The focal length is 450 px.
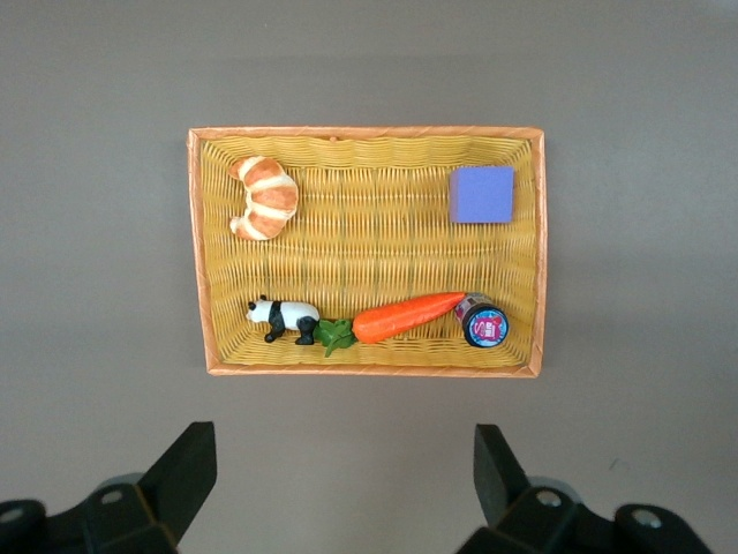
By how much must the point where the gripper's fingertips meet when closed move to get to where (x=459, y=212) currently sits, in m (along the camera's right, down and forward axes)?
(0.106, -0.139, 0.331)

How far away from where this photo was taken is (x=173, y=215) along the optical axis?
56.5 centimetres

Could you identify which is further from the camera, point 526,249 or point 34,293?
point 34,293

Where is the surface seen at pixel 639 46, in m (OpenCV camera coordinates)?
(0.319, -0.281, 0.530)

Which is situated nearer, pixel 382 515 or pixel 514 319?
pixel 514 319

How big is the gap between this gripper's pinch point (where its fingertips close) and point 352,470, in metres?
0.48

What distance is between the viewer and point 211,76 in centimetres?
54.3

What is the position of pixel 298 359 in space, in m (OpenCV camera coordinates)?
(-0.090, 0.093, 0.538)

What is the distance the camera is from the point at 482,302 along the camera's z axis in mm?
508

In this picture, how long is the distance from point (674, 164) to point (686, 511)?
1.529 ft

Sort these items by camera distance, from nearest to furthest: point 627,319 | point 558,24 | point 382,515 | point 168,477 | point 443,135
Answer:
point 168,477, point 443,135, point 558,24, point 627,319, point 382,515

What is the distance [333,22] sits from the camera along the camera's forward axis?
533 millimetres

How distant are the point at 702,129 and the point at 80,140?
770 mm

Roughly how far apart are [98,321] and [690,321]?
30.35 inches

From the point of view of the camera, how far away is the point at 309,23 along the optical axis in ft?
1.75

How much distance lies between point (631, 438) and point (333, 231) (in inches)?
18.93

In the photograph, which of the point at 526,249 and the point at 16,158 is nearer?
the point at 526,249

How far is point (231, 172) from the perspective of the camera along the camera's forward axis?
1.742 ft

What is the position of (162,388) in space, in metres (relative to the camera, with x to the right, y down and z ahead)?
(-0.282, 0.142, 0.595)

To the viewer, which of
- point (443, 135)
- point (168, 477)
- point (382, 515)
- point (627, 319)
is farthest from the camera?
point (382, 515)

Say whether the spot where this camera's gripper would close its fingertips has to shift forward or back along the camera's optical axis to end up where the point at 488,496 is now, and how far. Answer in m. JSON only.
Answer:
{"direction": "back", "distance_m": 0.033}

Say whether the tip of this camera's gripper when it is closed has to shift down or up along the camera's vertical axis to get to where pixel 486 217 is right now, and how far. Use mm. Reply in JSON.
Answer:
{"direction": "up", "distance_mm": 133}

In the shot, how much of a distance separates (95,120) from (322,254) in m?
0.33

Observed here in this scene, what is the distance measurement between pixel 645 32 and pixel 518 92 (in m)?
0.16

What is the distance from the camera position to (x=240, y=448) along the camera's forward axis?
1.981 feet

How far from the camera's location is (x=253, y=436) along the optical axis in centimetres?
60.1

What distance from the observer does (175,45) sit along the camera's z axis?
53.9cm
